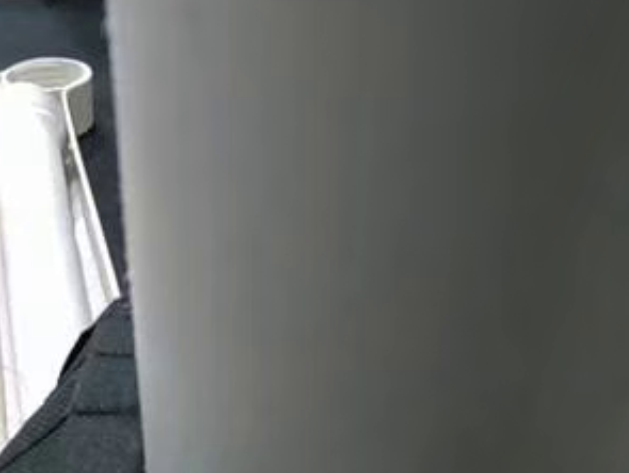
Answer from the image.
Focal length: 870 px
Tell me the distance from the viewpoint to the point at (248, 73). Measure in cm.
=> About 4.4 centimetres.
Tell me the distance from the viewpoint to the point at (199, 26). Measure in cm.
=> About 4.4 centimetres.
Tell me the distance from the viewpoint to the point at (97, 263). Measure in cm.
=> About 36.2 centimetres.
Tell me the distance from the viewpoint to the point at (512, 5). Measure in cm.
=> About 4.1 centimetres.
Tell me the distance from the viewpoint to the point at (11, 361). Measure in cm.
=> About 31.0 centimetres.
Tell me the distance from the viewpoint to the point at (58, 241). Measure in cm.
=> About 36.2 centimetres.
